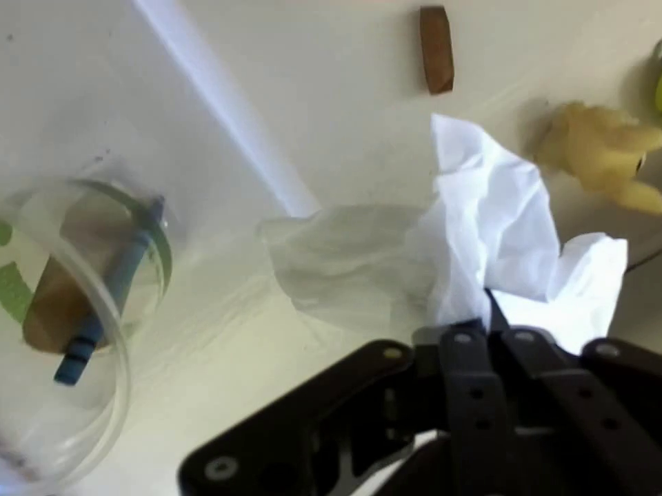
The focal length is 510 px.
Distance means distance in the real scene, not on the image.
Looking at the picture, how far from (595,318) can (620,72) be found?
34.4 centimetres

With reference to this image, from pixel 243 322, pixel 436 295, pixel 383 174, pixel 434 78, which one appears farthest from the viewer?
pixel 383 174

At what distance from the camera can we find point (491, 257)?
0.15 metres

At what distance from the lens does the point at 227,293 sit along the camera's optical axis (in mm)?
244

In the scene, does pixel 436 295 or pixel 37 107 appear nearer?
pixel 436 295

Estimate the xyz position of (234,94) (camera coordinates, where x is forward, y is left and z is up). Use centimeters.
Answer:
(43.0, 7.9, 12.7)

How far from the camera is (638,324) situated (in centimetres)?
46.2

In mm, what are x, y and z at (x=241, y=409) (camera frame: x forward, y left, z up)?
(265, 46, -83)

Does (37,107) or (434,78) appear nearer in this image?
(37,107)

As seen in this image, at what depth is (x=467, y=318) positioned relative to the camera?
0.453 feet

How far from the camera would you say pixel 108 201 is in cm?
22.0

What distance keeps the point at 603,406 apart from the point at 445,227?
0.07 meters

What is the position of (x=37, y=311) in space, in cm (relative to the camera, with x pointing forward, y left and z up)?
(20.0, 10.9, -2.4)

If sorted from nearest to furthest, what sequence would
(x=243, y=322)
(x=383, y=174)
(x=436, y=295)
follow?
(x=436, y=295) → (x=243, y=322) → (x=383, y=174)

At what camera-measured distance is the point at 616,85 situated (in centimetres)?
40.9

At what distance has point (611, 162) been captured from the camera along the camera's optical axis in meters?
0.33

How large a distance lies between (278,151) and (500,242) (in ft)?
1.05

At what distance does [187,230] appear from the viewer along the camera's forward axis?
0.23 metres

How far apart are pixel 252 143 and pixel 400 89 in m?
0.23

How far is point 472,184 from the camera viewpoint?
0.478 ft

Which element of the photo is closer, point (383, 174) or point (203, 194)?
point (203, 194)

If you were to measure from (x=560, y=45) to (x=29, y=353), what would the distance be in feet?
1.39

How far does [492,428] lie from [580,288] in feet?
0.28
